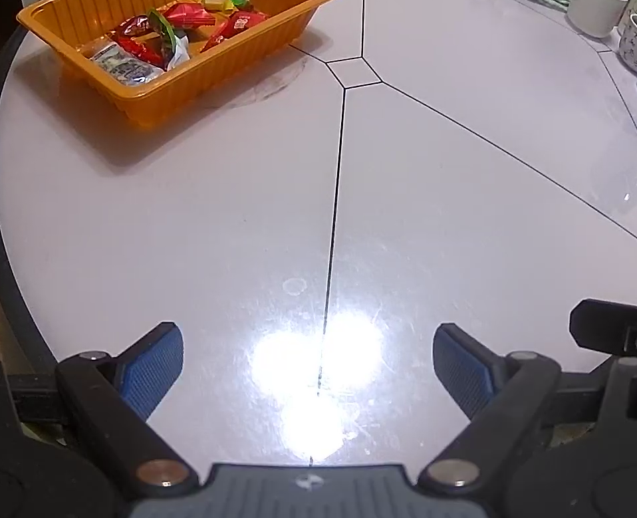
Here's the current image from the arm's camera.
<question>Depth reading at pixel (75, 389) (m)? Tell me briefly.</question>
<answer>It's roughly 0.082 m from the lens.</answer>
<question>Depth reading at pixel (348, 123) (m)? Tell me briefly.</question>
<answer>It's roughly 0.446 m from the lens.</answer>
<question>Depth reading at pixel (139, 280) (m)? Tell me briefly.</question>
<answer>It's roughly 0.334 m from the lens.</answer>
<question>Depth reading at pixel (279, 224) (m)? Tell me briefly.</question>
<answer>It's roughly 0.377 m from the lens.</answer>
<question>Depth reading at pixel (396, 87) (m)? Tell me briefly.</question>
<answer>It's roughly 0.485 m from the lens.</answer>
